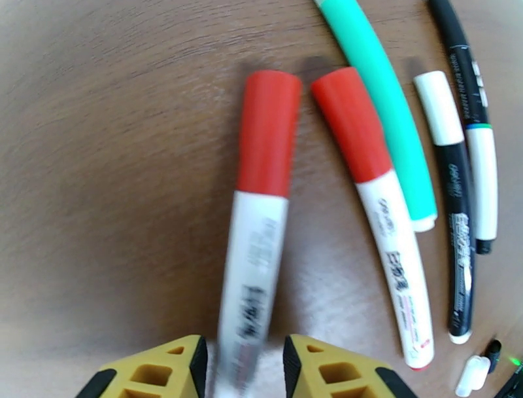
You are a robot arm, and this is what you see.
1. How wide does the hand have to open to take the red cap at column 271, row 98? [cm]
about 1.6 centimeters
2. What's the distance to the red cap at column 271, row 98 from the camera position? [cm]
about 7.6 centimeters
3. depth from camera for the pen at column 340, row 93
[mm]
about 78 millimeters
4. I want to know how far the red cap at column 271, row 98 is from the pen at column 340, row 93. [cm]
about 2.3 centimeters
